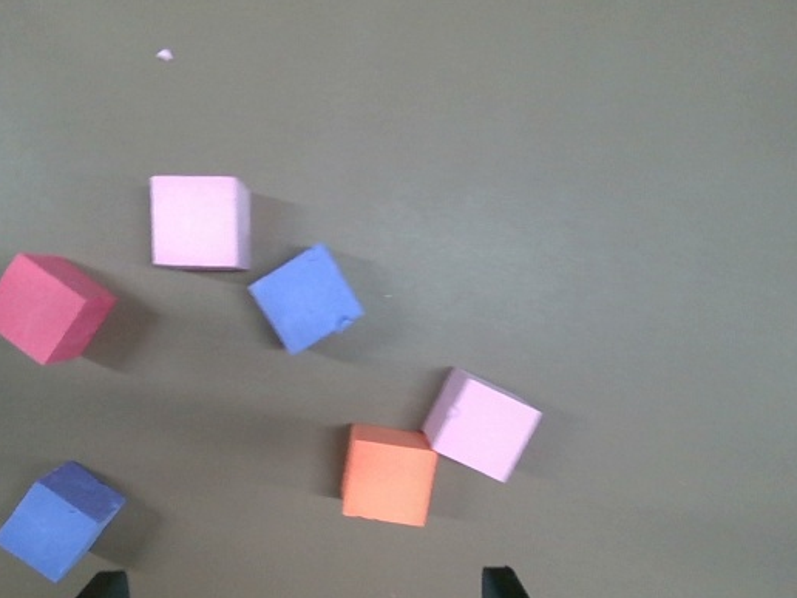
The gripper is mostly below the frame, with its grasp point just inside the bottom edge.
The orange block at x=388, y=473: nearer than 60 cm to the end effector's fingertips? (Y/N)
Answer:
Y
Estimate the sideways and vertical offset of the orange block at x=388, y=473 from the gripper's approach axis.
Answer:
right by 4.4 cm; down by 5.8 cm
